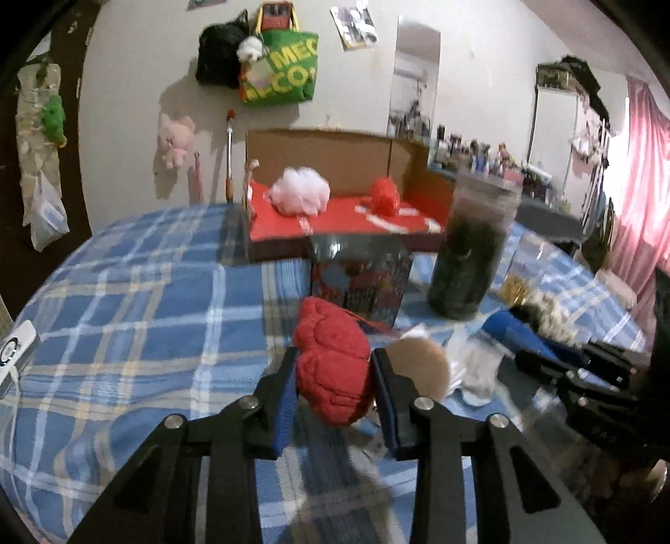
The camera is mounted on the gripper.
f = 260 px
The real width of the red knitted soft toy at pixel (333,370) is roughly 3.3cm.
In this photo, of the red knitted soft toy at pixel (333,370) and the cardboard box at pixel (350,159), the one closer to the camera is the red knitted soft toy.
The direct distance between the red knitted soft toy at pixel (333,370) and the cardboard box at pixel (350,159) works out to 45.5cm.
